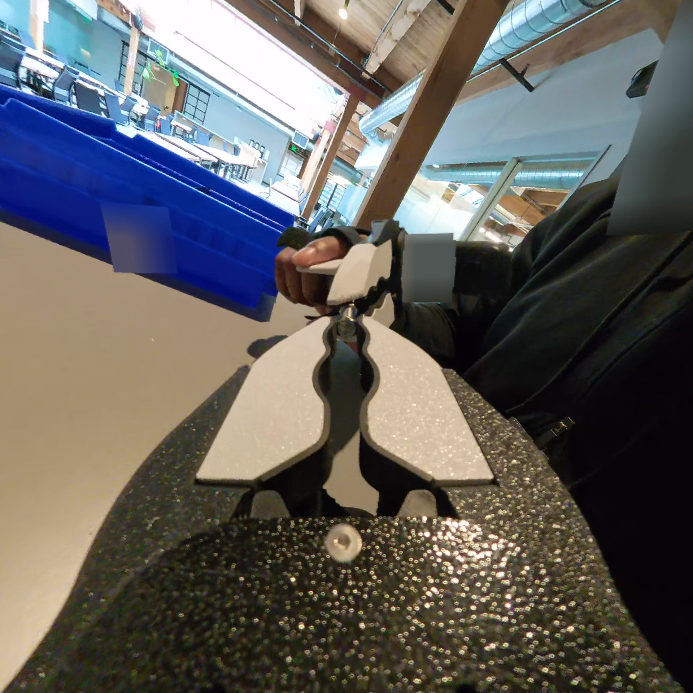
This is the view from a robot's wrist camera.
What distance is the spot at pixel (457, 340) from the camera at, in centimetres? 44 cm
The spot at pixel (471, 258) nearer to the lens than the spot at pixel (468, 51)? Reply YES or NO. YES
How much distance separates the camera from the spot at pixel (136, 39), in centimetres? 483 cm
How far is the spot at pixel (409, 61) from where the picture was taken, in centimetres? 416 cm
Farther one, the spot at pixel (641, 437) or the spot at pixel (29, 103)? the spot at pixel (29, 103)
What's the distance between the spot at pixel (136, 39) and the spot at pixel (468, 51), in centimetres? 646 cm
